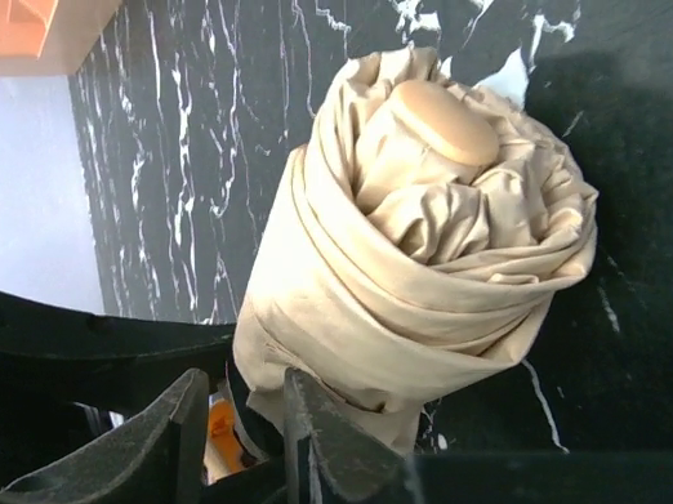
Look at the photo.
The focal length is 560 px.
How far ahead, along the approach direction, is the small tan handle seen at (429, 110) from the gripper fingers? About 1.5 centimeters
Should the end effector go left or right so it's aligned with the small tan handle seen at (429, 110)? Right
